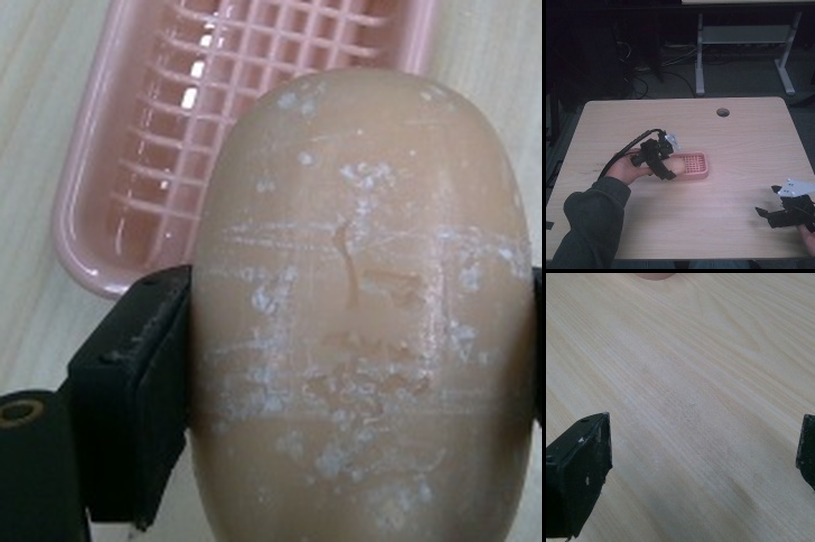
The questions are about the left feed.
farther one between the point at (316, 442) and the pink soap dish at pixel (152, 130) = the pink soap dish at pixel (152, 130)
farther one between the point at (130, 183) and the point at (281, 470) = the point at (130, 183)
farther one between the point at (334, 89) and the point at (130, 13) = the point at (130, 13)
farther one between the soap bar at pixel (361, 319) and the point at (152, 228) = the point at (152, 228)
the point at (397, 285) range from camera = 0.074 metres
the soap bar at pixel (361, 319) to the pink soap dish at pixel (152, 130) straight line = 0.110 metres
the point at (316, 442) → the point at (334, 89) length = 0.053 metres
